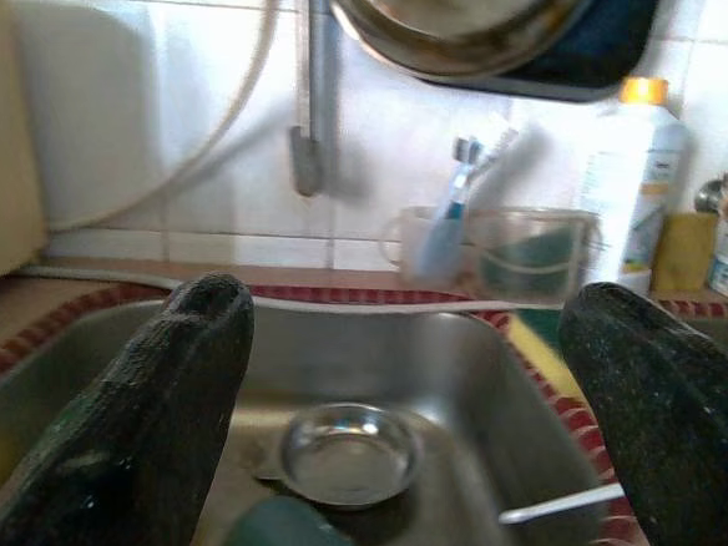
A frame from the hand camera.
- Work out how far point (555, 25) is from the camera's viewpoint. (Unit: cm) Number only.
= 45.5
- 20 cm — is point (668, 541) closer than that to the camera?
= yes
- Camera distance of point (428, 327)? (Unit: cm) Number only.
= 50.8
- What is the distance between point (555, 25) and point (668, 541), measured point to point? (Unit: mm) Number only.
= 486
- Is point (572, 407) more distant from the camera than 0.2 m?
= yes
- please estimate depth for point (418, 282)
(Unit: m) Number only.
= 0.534
